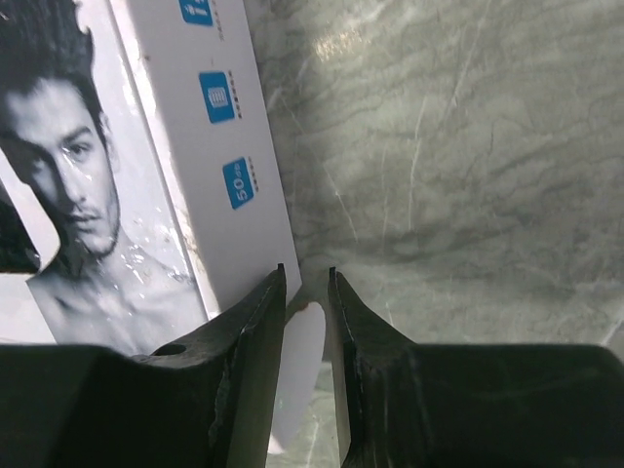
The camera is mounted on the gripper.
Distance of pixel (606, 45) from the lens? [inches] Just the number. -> 4
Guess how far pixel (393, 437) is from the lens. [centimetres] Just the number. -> 4
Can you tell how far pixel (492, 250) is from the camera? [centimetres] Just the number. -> 15
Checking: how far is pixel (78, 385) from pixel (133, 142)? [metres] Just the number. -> 0.09
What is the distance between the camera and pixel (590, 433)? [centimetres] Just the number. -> 3
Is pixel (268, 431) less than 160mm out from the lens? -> Yes.
